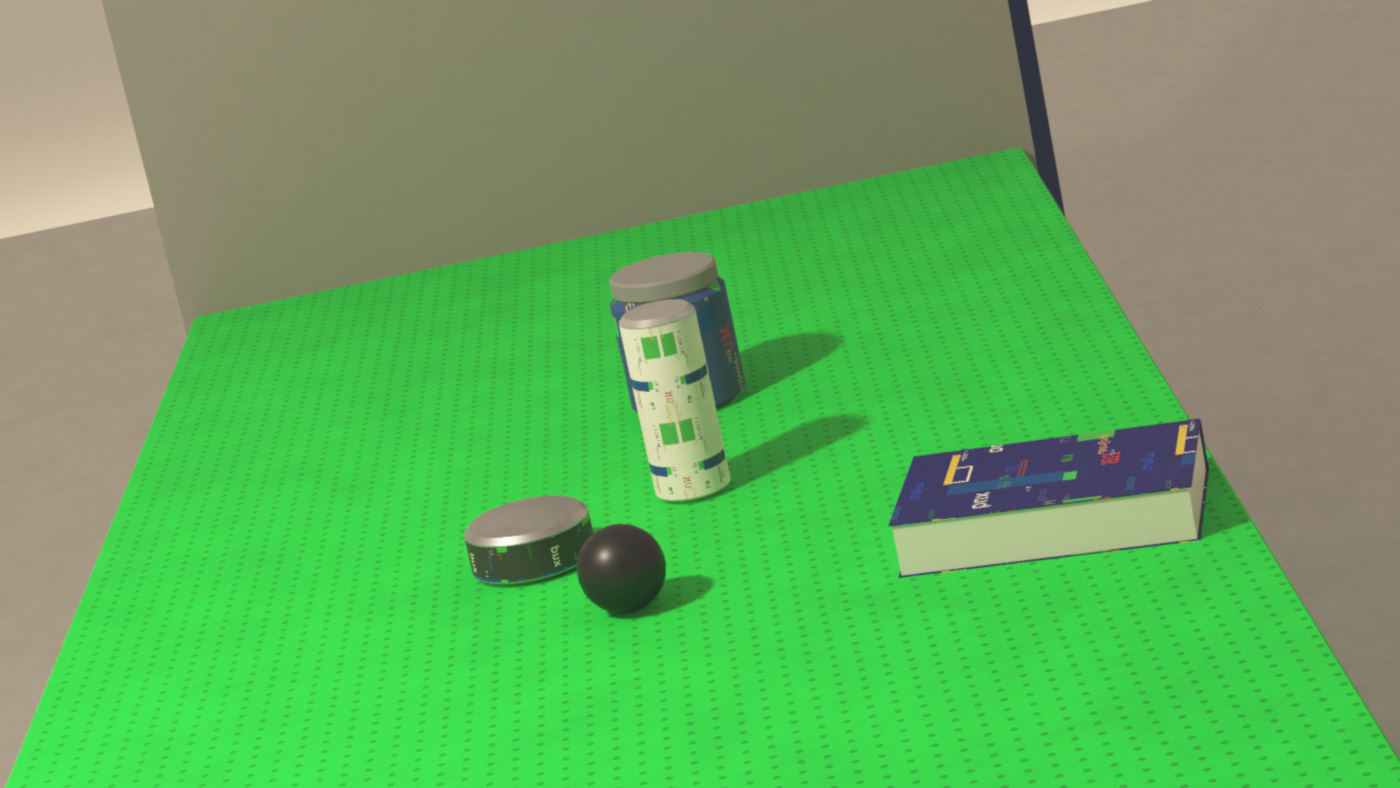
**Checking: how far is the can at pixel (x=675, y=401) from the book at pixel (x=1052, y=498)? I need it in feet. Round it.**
1 ft

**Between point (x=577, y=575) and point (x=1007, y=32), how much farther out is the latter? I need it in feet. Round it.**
3 ft

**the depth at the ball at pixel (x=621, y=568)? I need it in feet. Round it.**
7 ft

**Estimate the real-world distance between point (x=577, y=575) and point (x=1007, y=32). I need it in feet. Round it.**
4 ft

